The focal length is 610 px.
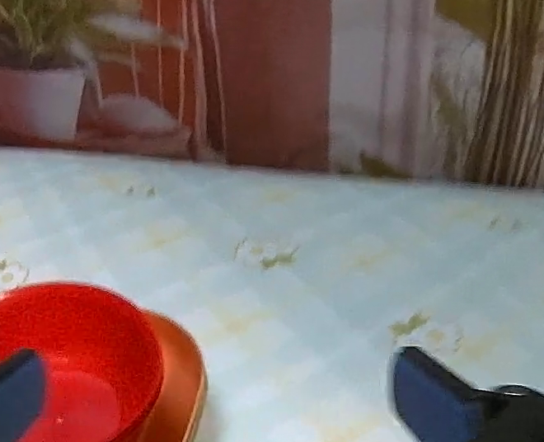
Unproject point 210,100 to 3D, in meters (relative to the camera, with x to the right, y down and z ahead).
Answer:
(-0.061, -0.121, 0.608)

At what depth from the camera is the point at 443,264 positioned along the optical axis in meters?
0.434

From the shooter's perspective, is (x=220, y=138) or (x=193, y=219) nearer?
(x=193, y=219)

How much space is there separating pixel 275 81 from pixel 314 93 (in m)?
0.039

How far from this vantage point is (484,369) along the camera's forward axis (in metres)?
0.351

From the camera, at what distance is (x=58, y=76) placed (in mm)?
618

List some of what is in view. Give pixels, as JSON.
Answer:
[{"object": "red bowl", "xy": [58, 360]}]

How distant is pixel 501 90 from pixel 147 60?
341 mm

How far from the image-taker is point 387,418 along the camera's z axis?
12.90 inches

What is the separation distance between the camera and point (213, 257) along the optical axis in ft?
1.466

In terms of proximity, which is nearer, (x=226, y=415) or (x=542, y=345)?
(x=226, y=415)

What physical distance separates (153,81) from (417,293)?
0.349 metres

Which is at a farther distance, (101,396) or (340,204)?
(340,204)

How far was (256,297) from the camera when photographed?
412mm

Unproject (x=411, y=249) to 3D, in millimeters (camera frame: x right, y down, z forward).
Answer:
(104, 21, 449)

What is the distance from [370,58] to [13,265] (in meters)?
0.354

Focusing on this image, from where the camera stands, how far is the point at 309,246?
0.457 metres

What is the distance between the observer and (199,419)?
0.297 m
